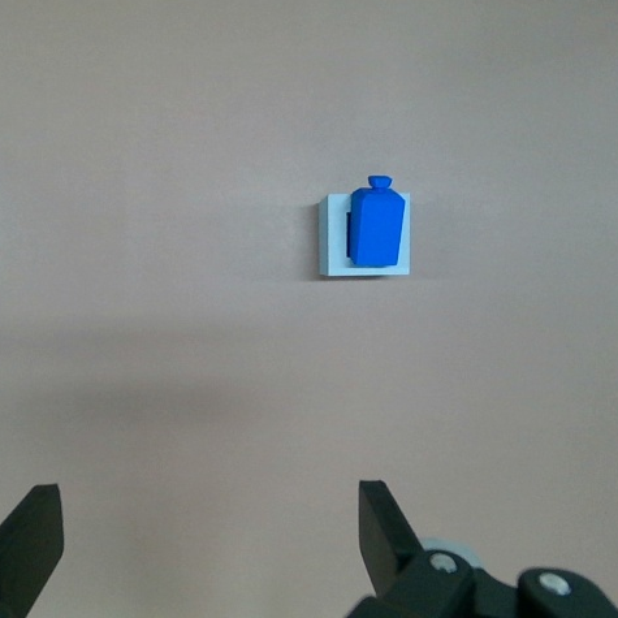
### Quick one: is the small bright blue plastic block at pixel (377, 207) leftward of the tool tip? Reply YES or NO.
NO

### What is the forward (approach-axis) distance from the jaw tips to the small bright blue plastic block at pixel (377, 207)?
37.1 centimeters along the approach axis.

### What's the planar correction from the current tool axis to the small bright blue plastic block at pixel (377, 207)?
Move the gripper 14.1 centimeters to the right and 10.7 centimeters up.

